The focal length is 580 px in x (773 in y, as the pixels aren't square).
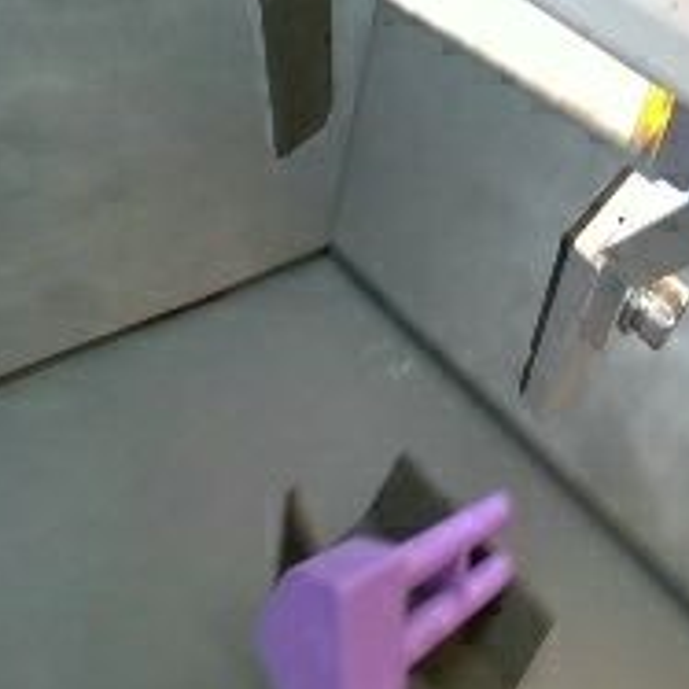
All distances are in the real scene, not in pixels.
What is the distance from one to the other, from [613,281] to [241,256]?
0.431 m

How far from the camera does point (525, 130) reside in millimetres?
516

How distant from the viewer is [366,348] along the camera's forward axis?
0.497 meters

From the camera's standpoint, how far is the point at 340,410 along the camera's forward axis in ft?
1.458

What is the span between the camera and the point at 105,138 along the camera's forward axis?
0.446 m

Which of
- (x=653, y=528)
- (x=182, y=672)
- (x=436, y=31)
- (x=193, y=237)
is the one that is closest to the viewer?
(x=182, y=672)

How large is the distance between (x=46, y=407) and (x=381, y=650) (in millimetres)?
279

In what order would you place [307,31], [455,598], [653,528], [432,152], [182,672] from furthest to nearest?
[432,152], [653,528], [182,672], [455,598], [307,31]

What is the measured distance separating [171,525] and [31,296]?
0.163m

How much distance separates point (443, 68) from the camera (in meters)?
0.566

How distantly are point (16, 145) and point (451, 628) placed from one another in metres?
0.372

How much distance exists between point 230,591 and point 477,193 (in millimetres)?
335

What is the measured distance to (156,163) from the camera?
469 mm

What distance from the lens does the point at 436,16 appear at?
2.172 ft

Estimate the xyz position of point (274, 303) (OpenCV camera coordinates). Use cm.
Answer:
(-6.1, -2.6, 51.1)

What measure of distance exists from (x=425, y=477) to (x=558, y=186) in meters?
0.247

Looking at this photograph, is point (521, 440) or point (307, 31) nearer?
point (307, 31)

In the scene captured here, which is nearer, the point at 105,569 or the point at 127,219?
the point at 105,569

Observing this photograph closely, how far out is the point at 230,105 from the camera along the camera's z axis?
512mm

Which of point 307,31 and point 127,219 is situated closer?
point 307,31

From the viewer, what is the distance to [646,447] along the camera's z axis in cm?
41.4

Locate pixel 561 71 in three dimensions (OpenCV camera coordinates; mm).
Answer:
(220, -207, 573)

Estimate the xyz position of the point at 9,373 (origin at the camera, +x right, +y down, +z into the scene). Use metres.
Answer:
(-0.226, 0.015, 0.398)
